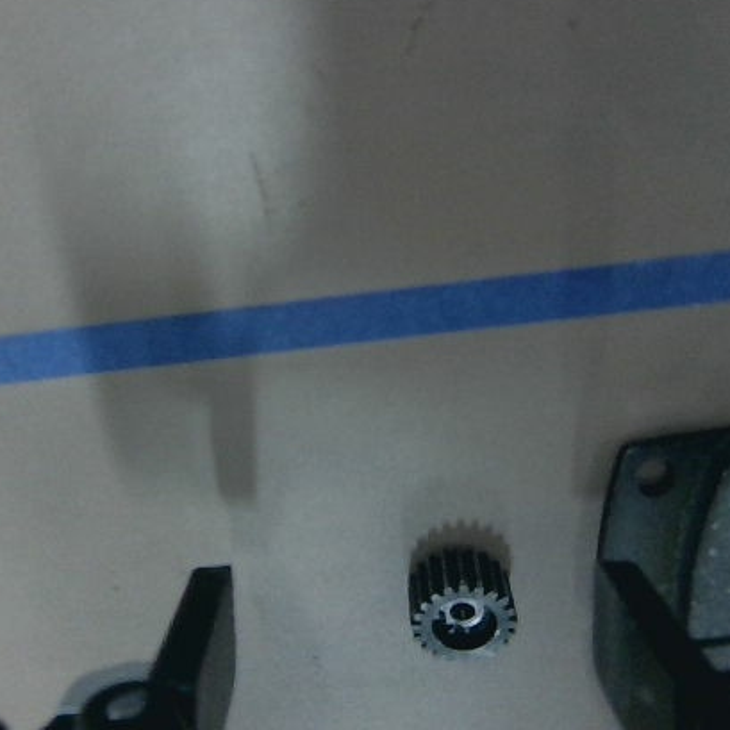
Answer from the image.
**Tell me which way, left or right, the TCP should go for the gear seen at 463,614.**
That's right.

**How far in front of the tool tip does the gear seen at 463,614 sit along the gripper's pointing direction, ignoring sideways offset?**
0.01 metres or so.

